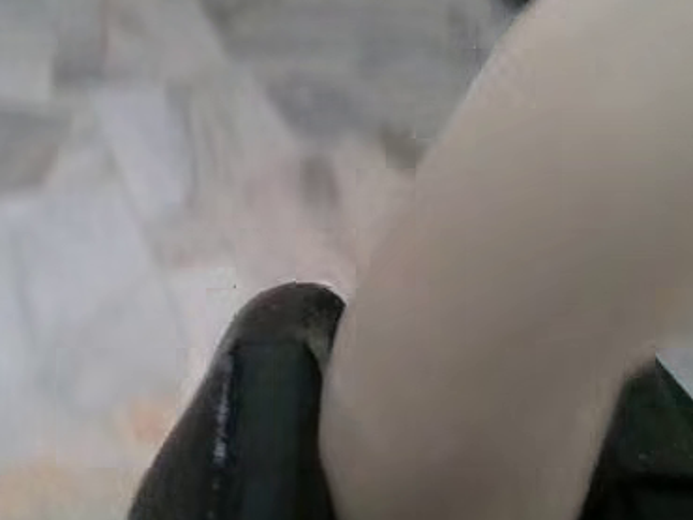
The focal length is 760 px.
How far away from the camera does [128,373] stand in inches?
35.62

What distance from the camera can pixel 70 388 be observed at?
88.0cm

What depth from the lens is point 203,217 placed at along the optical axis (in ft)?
3.652

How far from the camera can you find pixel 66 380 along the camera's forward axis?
0.887 metres

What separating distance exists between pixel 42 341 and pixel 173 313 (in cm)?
16.7

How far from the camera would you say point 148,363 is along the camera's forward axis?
0.917m

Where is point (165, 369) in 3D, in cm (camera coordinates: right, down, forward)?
(-22.4, 13.5, 91.6)

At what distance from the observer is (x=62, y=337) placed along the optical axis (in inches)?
36.56

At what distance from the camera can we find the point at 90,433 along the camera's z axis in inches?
33.26

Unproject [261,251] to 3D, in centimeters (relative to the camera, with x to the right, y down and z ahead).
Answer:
(-12.3, -1.2, 107.8)

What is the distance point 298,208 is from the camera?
3.786 ft

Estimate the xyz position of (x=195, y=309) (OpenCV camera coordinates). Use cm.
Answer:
(-20.0, 6.5, 98.7)

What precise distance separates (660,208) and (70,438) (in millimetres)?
872

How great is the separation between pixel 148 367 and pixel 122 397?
0.052 meters

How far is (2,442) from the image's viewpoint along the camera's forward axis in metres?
0.824

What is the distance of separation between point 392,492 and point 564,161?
29 mm
